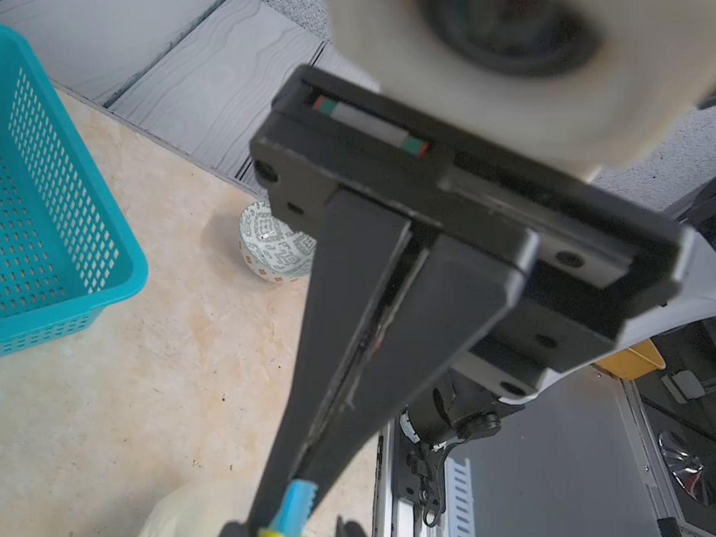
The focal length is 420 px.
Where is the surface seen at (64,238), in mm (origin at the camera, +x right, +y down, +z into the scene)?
(-300, -29, 382)

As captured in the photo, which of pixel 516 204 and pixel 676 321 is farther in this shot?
pixel 676 321

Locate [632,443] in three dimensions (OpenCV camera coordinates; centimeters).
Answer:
(45.9, 28.4, 80.8)

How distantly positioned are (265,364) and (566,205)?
0.417 metres

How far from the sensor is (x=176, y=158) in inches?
21.98

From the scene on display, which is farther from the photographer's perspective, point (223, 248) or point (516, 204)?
point (223, 248)

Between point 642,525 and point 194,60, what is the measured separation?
2.972 feet

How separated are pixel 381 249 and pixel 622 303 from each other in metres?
0.059

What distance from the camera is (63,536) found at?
279mm

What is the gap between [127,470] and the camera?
329mm

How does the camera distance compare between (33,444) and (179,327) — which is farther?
(179,327)

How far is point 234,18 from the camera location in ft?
1.729

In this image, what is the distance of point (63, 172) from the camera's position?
369mm

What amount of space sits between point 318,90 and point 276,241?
0.441 m

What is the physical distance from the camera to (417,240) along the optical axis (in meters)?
0.095

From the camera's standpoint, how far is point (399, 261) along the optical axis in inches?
3.71

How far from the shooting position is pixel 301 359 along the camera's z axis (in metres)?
0.091

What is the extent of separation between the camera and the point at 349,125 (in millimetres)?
98

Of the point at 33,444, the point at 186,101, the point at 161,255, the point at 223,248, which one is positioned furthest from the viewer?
the point at 186,101

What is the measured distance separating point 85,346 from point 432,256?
1.292 feet

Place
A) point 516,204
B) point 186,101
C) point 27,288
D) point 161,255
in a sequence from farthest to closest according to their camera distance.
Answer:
1. point 186,101
2. point 161,255
3. point 27,288
4. point 516,204

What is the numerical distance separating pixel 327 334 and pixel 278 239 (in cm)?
45.9

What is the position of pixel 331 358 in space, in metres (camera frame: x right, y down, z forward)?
(-0.006, 0.018, 0.090)
